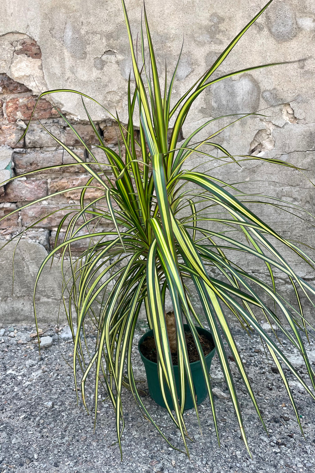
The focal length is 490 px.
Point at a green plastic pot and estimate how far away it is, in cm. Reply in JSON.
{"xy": [194, 373], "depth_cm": 125.3}
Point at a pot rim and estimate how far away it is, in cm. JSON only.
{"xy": [185, 325], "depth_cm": 142.8}
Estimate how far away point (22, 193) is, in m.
1.713
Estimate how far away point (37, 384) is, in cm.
146.5
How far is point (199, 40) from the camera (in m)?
1.531
